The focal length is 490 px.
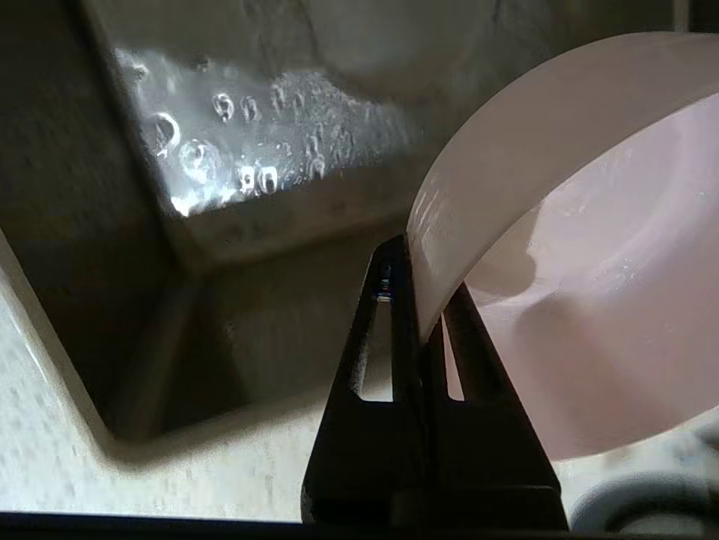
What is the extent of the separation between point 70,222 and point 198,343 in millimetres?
108

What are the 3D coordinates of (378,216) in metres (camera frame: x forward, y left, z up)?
(0.421, -0.016, 0.046)

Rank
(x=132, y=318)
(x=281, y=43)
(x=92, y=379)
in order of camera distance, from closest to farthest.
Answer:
(x=92, y=379) → (x=132, y=318) → (x=281, y=43)

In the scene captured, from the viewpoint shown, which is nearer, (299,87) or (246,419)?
(246,419)

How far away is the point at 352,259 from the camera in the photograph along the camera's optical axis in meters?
0.369

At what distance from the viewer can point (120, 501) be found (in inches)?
8.36

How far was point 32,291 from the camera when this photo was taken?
189mm

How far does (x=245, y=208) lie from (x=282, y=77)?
0.350 feet

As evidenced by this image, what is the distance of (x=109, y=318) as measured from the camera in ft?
0.822

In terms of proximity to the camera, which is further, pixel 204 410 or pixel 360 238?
pixel 360 238

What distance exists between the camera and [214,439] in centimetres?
21.8

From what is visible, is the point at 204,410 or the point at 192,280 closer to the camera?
the point at 204,410

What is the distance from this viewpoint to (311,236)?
41.8cm

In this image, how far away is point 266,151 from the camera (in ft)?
1.292

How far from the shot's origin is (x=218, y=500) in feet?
0.738

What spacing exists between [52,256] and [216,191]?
19.0cm

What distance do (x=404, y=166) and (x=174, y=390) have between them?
0.866 feet

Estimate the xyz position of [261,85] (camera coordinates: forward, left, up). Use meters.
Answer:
(0.380, 0.077, 0.143)

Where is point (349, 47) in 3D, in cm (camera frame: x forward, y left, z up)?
(38.8, 0.8, 17.6)

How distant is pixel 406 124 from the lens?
413 mm

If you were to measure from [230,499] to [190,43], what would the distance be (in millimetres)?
312

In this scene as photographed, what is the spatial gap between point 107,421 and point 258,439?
6.6cm

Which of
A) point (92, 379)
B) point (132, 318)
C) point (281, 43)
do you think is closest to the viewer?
point (92, 379)
